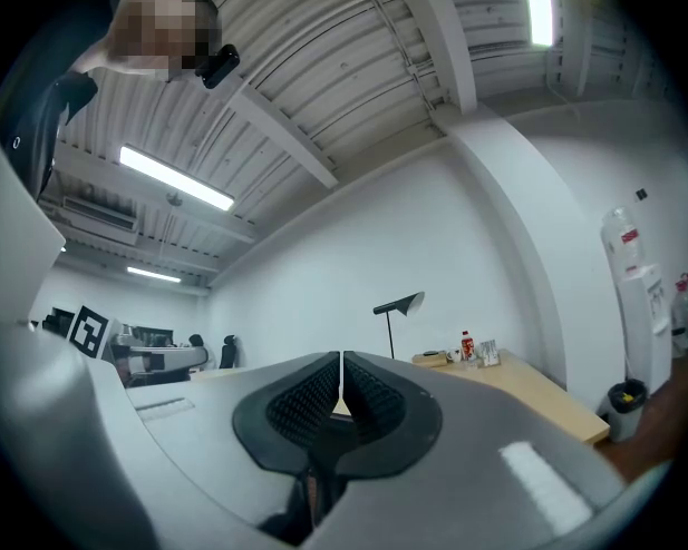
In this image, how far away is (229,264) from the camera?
3341 mm

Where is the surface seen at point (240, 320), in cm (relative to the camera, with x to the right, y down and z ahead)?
(-193.6, 86.1, 280.7)

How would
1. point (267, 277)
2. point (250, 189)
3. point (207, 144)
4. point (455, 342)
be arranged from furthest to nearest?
1. point (267, 277)
2. point (250, 189)
3. point (207, 144)
4. point (455, 342)

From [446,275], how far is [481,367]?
73.0cm

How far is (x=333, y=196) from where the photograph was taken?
199.1cm

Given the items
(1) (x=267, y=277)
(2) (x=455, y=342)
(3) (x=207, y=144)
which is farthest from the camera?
(1) (x=267, y=277)

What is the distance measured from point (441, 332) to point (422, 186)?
134.8 centimetres

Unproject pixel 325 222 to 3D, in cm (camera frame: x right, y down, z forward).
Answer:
(-23.8, -66.8, 204.6)

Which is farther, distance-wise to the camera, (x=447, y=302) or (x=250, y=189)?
(x=250, y=189)

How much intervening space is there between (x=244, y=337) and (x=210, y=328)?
216.6 centimetres

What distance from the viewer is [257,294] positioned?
8.547ft

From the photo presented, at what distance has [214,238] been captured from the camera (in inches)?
118.22

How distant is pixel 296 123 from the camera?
4.502 ft

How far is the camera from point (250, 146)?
149.4 cm

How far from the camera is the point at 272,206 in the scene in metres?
2.525

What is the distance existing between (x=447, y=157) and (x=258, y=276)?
3121 millimetres

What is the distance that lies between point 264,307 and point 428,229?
7.904ft

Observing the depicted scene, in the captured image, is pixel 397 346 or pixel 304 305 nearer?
pixel 397 346

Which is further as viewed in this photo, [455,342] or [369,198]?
[369,198]

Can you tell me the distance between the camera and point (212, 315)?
3705 mm

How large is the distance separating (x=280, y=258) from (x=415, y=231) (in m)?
1.884

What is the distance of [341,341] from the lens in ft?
5.362

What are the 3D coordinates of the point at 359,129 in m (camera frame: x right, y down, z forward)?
(0.185, -1.662, 1.544)
